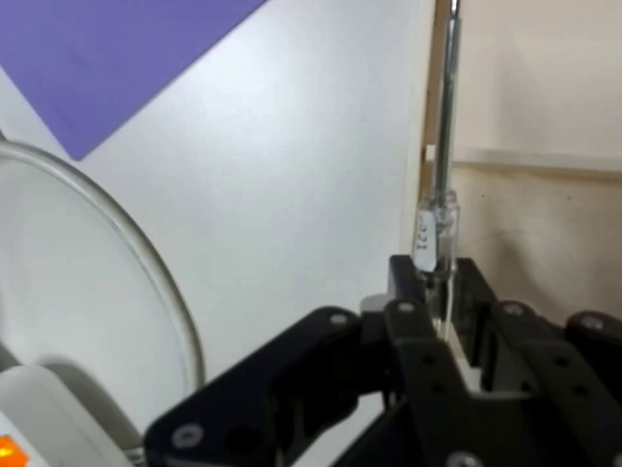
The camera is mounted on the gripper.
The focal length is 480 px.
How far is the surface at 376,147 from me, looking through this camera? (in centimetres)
From the viewpoint of this photo, the surface at 376,147 is 23 centimetres away.
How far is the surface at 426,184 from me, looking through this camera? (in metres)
The z-distance from the camera to the surface at 426,184 is 0.21 metres.
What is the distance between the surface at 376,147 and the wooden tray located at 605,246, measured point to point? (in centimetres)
The actual distance between the surface at 376,147 and the wooden tray located at 605,246 is close to 12 centimetres.
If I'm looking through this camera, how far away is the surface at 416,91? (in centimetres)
From the viewpoint of this photo, the surface at 416,91 is 20 centimetres away.
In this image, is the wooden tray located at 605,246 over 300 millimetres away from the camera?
No
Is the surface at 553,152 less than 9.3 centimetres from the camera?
No
